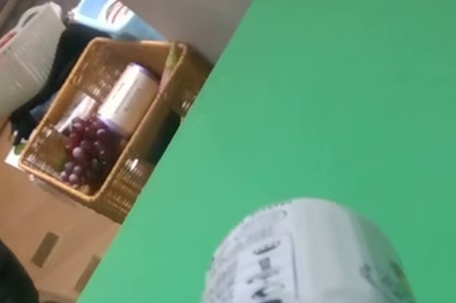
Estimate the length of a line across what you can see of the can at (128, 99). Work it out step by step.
Actual span ≈ 11.9 cm
Endpoints: (110, 128), (149, 70)
Apparent span = √((149 − 110)² + (128 − 70)²) = 70 px
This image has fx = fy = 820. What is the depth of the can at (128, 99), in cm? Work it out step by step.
Depth = focal length × actual span / apparent span = 820 × 11.9 / 70 = 139.4 cm
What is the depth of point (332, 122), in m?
0.609
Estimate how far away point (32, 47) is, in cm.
161.9
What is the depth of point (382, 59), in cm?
60.3
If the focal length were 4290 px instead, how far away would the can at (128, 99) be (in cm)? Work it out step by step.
Depth = focal length × actual span / apparent span = 4290 × 11.9 / 70 = 729.3 cm
